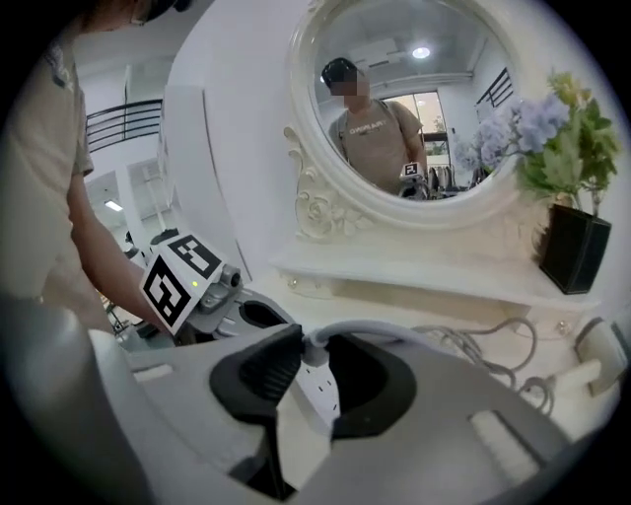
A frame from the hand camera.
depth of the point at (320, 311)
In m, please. 0.324
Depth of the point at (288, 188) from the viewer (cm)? 47.7
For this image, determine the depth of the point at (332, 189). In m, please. 0.335
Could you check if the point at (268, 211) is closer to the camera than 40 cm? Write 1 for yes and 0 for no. 0
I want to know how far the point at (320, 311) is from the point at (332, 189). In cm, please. 28.2
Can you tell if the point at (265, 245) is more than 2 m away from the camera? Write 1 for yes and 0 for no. 0
